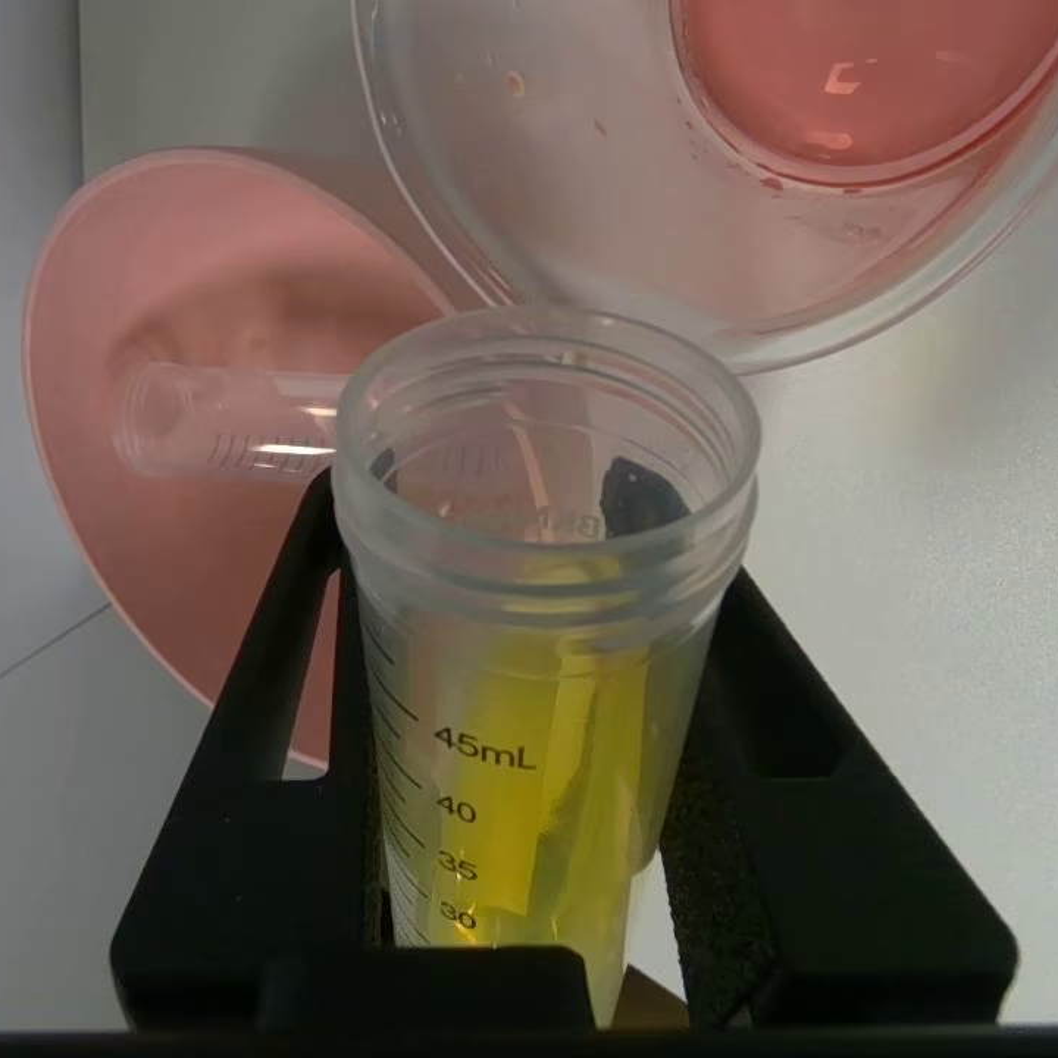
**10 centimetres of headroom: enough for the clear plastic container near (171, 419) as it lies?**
yes

